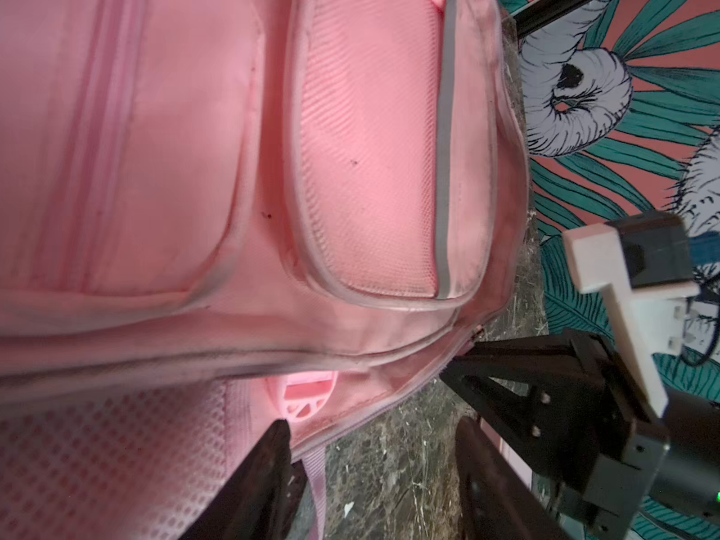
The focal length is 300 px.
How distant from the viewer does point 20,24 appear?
0.208 feet

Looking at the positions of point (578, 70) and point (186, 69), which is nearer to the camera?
point (186, 69)

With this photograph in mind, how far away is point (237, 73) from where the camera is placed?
9.0 centimetres

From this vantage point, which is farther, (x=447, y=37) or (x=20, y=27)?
(x=447, y=37)

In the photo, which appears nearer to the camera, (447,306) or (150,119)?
(150,119)

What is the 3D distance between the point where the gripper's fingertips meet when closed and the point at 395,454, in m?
0.149

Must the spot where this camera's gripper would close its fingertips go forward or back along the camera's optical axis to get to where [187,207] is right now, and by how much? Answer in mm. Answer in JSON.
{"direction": "back", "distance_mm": 18}

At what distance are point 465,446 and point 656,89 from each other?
62.3cm

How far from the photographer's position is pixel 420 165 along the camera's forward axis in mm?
151

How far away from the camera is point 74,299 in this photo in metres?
0.064

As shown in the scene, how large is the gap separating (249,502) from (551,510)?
0.177 metres

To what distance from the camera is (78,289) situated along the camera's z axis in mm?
65

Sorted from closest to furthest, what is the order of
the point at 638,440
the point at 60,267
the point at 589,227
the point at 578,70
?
1. the point at 60,267
2. the point at 638,440
3. the point at 589,227
4. the point at 578,70

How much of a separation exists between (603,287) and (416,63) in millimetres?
143

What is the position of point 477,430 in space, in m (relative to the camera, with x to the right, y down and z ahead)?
(0.032, 0.041, 0.084)

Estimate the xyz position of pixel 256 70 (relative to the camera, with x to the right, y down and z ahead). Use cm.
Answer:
(-3.2, -5.8, 9.4)

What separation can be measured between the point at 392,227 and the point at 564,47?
2.012 ft

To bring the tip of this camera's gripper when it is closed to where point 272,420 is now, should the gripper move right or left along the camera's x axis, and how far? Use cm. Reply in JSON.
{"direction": "left", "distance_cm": 3.7}

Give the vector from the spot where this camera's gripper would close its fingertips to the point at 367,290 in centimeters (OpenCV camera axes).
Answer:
(0.1, -4.1, 2.5)

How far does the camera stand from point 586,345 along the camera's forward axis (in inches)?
7.42

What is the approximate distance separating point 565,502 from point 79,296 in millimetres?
216

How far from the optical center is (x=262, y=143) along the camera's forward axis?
9.7 cm

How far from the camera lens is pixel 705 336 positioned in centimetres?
43.9

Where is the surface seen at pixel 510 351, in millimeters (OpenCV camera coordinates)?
(98, 49, 196)

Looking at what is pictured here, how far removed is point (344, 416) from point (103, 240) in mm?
121

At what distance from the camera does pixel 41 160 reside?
62mm

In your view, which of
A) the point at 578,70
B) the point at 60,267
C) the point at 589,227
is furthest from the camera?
the point at 578,70
